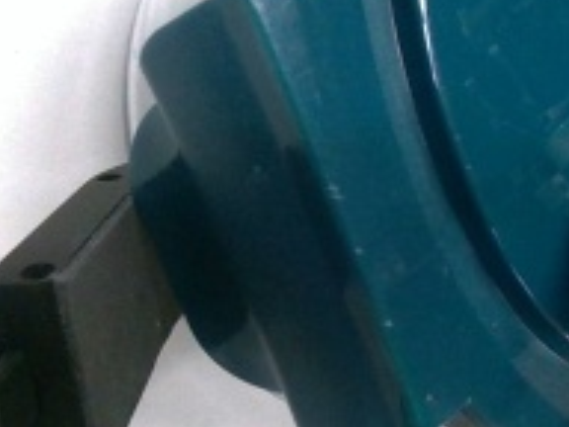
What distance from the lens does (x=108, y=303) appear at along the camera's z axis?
2.96 inches

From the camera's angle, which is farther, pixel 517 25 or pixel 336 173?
pixel 517 25

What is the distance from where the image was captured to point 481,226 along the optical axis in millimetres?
77

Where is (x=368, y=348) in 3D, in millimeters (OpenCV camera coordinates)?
(9, 14, 64)

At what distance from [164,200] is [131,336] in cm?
1.8

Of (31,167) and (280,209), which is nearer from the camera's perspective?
(280,209)

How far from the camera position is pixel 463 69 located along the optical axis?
0.254 feet

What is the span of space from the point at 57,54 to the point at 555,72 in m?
0.087

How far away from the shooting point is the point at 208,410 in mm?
127

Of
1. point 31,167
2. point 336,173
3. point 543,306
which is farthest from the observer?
point 31,167

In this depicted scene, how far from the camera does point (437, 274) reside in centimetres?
6.9

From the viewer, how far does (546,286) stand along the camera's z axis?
0.084 meters

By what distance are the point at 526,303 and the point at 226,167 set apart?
0.045 meters

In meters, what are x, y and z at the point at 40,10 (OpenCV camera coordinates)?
(-0.044, -0.037, 0.122)

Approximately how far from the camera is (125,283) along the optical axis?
0.080m

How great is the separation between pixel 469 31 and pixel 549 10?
2.5 centimetres

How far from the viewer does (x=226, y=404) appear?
0.427 ft

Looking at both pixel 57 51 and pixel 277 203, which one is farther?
pixel 57 51

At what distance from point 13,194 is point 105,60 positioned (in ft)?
0.107

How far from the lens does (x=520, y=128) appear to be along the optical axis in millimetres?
88

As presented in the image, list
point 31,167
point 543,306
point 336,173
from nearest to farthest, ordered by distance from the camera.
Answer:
point 336,173 → point 543,306 → point 31,167

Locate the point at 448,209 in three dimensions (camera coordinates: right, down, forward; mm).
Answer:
(20, -1, 75)

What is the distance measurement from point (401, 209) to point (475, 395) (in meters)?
0.024
